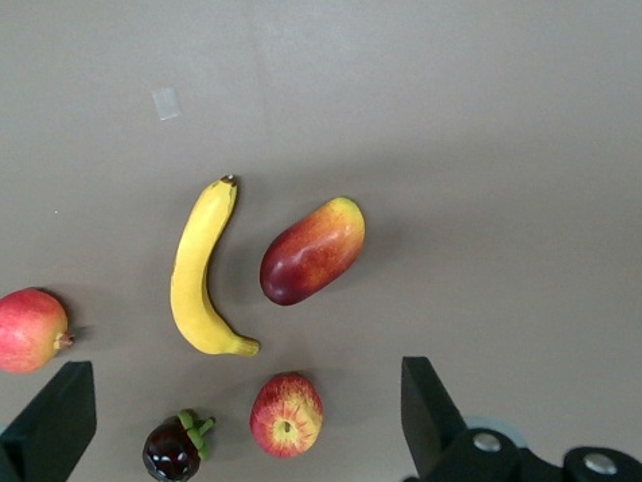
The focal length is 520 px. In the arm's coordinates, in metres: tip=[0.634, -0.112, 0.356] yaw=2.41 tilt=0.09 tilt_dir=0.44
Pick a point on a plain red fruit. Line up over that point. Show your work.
Plain red fruit: pixel (23, 330)
Spot straight below the gripper: (286, 175)
Error right in the image ≈ -0.248 m
Error up in the image ≈ -0.134 m
Image right, in the arm's axes = (cos(yaw), sin(yaw)) = (cos(2.41), sin(2.41)) = (-0.744, 0.668)
Image up, in the arm's axes = (-sin(yaw), cos(yaw)) = (-0.668, -0.744)
Move = error right · image right + error up · image up = -0.248 · (-0.744, 0.668) + (-0.134) · (-0.668, -0.744) = (0.274, -0.066) m
New position = tip + move = (0.634, -0.112) + (0.274, -0.066) = (0.908, -0.178) m
Distance to move = √(0.274² + (-0.066)²) = 0.282 m
Lined up already (within 0.02 m)? 0.282 ≥ 0.02, so no
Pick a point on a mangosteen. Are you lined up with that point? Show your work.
Mangosteen: pixel (172, 447)
Spot straight below the gripper: (286, 175)
Error right in the image ≈ -0.118 m
Error up in the image ≈ -0.271 m
Image right, in the arm's axes = (cos(yaw), sin(yaw)) = (cos(2.41), sin(2.41)) = (-0.744, 0.668)
Image up, in the arm's axes = (-sin(yaw), cos(yaw)) = (-0.668, -0.744)
Move = error right · image right + error up · image up = -0.118 · (-0.744, 0.668) + (-0.271) · (-0.668, -0.744) = (0.269, 0.123) m
New position = tip + move = (0.634, -0.112) + (0.269, 0.123) = (0.903, 0.011) m
Distance to move = √(0.269² + 0.123²) = 0.296 m
Lined up (within 0.02 m)? 0.296 ≥ 0.02, so no
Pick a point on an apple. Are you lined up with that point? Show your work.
Apple: pixel (287, 414)
Spot straight below the gripper: (286, 175)
Error right in the image ≈ -0.001 m
Error up in the image ≈ -0.222 m
Image right, in the arm's axes = (cos(yaw), sin(yaw)) = (cos(2.41), sin(2.41)) = (-0.744, 0.668)
Image up, in the arm's axes = (-sin(yaw), cos(yaw)) = (-0.668, -0.744)
Move = error right · image right + error up · image up = -0.001 · (-0.744, 0.668) + (-0.222) · (-0.668, -0.744) = (0.149, 0.165) m
New position = tip + move = (0.634, -0.112) + (0.149, 0.165) = (0.783, 0.053) m
Distance to move = √(0.149² + 0.165²) = 0.222 m
Lined up (within 0.02 m)? 0.222 ≥ 0.02, so no
